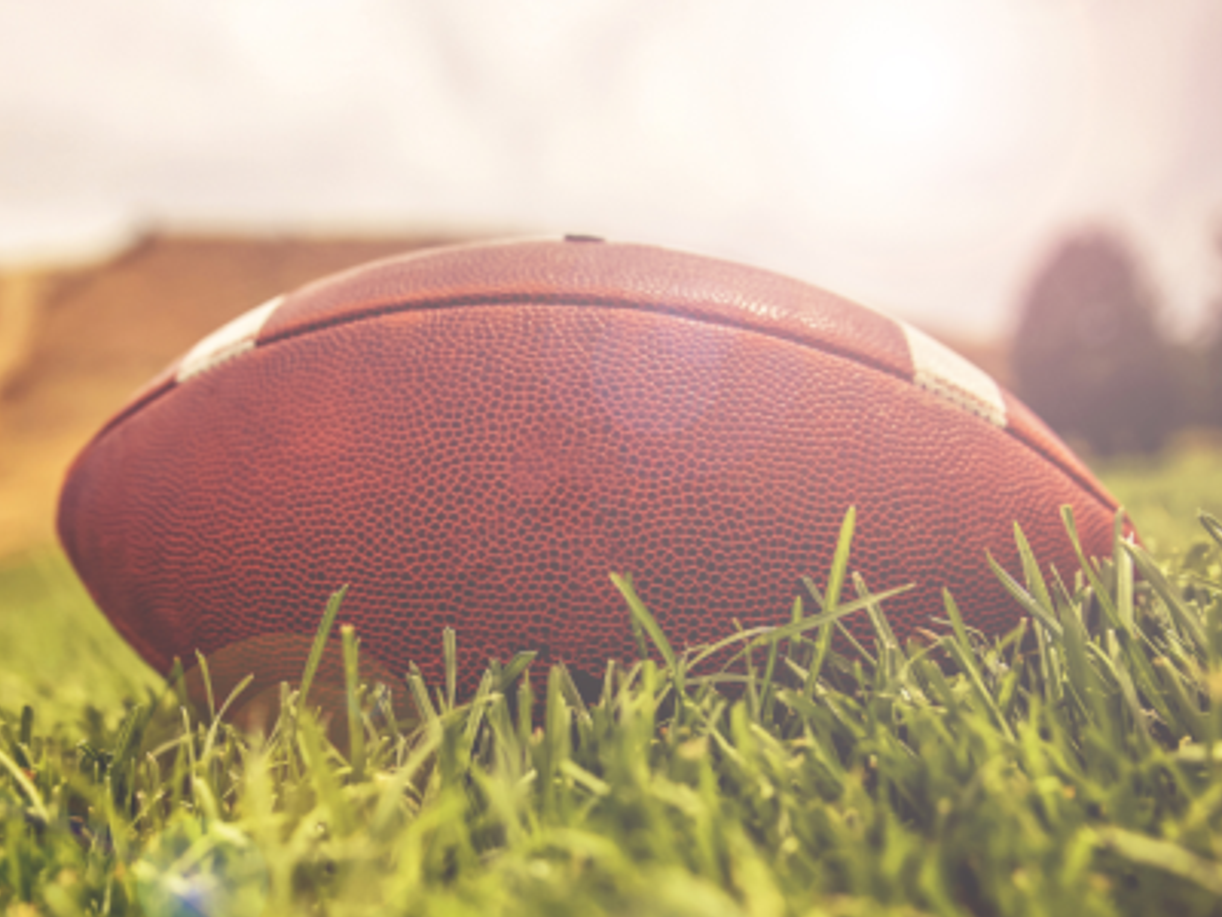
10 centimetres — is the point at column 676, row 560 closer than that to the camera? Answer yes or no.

No

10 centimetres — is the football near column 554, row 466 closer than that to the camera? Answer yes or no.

No

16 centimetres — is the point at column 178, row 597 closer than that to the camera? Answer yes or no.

No

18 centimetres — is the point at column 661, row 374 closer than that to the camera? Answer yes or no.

No

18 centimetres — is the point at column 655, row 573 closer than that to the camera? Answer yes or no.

No

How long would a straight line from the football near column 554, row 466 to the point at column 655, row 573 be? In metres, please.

About 0.037 metres

